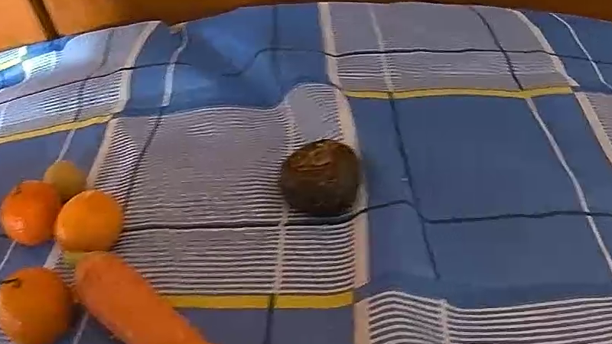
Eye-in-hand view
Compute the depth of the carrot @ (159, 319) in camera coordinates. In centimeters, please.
19.0 cm

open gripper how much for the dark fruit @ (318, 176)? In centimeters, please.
4.2 cm

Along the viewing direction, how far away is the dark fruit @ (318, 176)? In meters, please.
0.228 m

